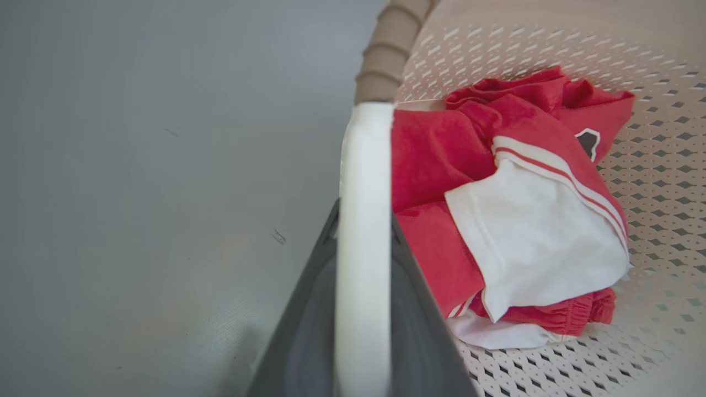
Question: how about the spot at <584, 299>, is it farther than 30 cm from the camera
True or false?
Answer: false

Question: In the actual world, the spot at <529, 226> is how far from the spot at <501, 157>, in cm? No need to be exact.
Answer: approximately 5 cm

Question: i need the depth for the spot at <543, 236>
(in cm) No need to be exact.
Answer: approximately 17 cm

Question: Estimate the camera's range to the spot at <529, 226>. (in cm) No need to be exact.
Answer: approximately 17 cm

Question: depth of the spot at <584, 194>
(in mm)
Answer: approximately 169 mm

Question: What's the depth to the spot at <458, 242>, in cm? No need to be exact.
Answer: approximately 16 cm

